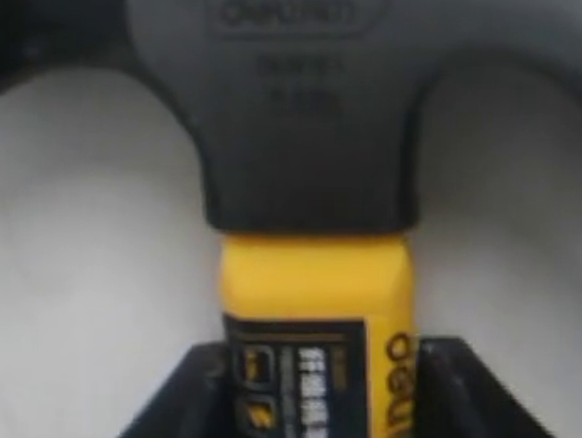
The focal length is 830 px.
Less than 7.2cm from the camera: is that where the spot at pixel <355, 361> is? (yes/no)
No.
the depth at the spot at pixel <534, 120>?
11.6cm.
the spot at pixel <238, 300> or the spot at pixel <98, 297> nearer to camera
The spot at pixel <238, 300>.
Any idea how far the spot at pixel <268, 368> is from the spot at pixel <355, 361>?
1.1cm.
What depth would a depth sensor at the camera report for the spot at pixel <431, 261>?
12.1cm.
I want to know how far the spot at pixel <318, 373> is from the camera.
10.2cm.
